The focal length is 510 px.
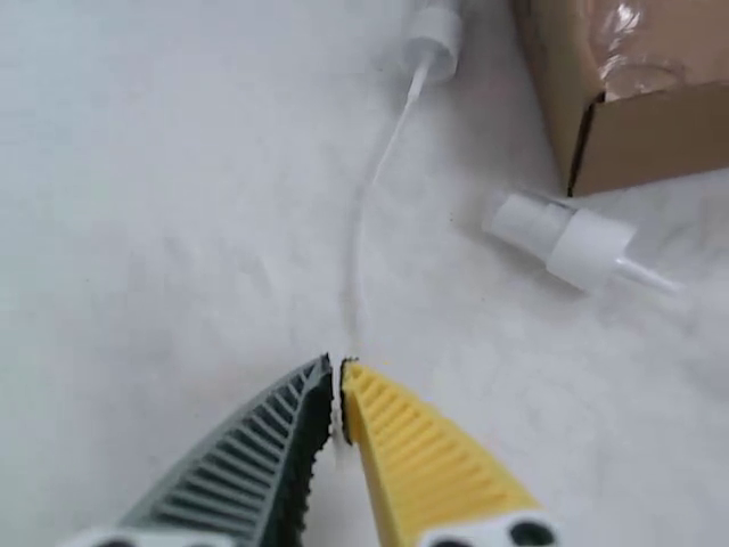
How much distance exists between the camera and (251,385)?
17.6cm

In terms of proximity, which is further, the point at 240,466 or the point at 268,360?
the point at 268,360

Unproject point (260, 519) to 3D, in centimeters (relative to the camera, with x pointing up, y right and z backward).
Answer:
(-3.8, -1.7, -8.1)

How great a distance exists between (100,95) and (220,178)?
90 millimetres

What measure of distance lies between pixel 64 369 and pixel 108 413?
0.095ft

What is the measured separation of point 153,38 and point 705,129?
238mm

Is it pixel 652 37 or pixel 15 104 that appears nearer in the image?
pixel 652 37

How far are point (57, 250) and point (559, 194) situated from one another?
0.20 metres

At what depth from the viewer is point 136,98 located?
24.0 centimetres

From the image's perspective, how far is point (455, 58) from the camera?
18.8 cm

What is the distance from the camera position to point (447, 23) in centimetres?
19.1

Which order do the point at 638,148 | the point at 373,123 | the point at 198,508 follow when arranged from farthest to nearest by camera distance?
the point at 373,123, the point at 638,148, the point at 198,508

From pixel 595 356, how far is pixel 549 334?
0.045 feet

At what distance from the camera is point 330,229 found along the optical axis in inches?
7.42

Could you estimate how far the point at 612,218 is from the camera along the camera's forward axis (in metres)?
0.16

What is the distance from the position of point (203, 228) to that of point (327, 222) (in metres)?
0.05

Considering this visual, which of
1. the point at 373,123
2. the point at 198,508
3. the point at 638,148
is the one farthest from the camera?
the point at 373,123

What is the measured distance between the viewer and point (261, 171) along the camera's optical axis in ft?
0.68

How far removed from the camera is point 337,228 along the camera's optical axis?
0.19m

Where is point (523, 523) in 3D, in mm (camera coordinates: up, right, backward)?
(-37, 23, -76)

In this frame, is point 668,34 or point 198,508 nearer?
point 198,508

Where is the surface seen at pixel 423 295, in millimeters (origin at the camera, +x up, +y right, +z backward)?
(-7, 19, -171)

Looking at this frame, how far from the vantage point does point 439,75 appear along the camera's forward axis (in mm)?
194
